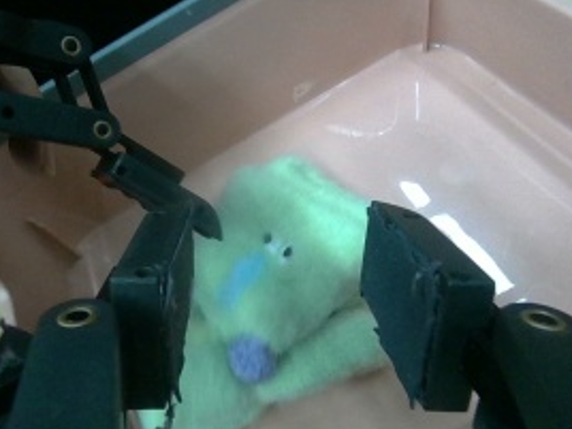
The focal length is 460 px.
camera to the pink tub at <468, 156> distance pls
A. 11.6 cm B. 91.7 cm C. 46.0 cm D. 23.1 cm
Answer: D
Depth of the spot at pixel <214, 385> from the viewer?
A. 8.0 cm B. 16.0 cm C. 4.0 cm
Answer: B
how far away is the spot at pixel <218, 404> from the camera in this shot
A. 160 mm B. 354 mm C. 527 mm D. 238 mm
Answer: A
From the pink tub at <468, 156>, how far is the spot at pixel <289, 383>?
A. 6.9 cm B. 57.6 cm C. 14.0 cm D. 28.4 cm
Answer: C
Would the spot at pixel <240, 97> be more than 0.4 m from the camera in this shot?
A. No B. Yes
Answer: A
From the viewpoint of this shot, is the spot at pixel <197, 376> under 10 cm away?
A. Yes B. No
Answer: B
